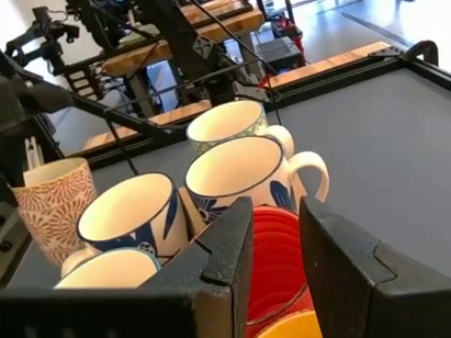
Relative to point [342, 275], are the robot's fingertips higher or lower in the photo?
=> Higher
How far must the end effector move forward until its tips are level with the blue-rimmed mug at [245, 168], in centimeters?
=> 19 cm
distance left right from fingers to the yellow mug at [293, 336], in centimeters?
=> 1 cm right
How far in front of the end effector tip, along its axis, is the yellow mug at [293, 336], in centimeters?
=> 4 cm
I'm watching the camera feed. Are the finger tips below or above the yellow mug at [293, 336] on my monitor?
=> Above
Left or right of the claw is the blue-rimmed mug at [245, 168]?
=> Left
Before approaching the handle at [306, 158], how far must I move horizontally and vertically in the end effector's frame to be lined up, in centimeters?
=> 3 cm right and 5 cm down
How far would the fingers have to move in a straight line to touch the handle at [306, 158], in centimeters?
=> 19 cm
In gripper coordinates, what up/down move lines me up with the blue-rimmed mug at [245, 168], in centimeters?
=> 7 cm down
